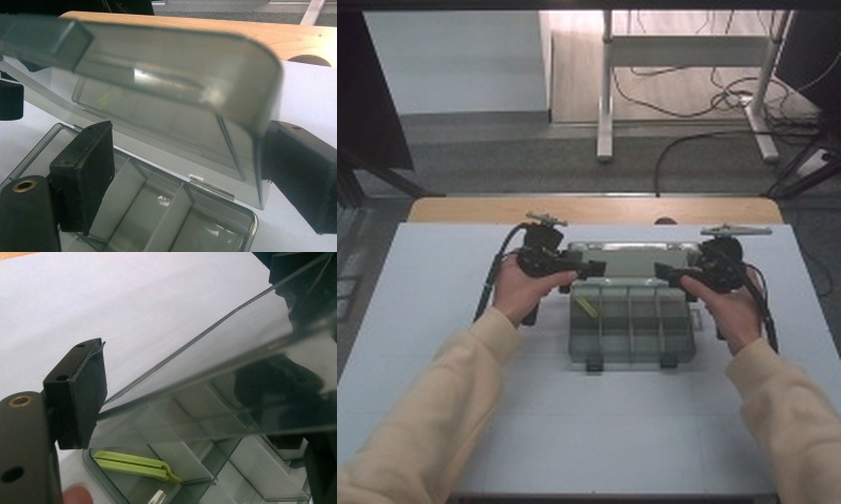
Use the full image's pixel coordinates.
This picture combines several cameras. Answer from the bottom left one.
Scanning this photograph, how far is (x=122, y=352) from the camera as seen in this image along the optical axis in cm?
21.4

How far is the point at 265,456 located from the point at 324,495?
0.119 meters

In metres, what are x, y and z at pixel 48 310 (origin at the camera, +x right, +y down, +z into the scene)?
(-0.104, -0.059, 0.201)

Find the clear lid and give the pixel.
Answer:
(252, 351)

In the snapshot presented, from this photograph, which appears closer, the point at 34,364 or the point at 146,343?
the point at 34,364

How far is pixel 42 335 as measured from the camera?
188 mm

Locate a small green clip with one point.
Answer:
[134,464]

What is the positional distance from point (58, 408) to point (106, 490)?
0.087m

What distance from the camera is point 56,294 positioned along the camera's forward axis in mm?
212

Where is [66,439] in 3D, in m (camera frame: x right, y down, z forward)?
(-0.036, 0.021, 0.082)

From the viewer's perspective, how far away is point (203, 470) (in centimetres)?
14.9

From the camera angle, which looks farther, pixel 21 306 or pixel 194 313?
pixel 194 313

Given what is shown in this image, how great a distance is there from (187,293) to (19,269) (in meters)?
0.181

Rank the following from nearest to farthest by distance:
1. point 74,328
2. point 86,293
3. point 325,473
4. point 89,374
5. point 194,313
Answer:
point 325,473
point 89,374
point 74,328
point 86,293
point 194,313

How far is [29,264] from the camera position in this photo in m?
0.214

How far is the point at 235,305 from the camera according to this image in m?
0.326

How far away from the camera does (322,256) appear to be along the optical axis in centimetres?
19.1

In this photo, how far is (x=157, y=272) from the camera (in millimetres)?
289

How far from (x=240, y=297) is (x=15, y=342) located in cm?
28.8
